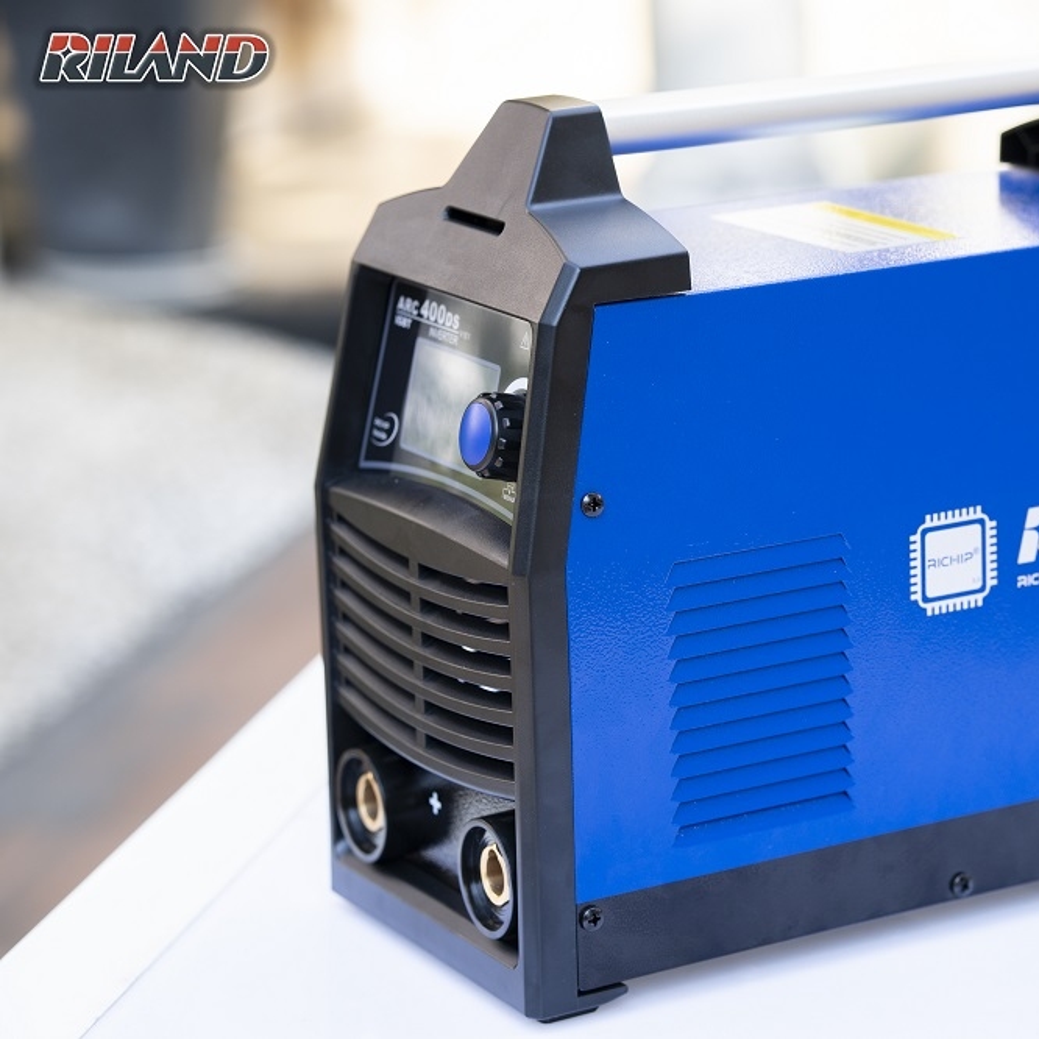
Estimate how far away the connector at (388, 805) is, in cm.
113.7
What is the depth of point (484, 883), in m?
1.054
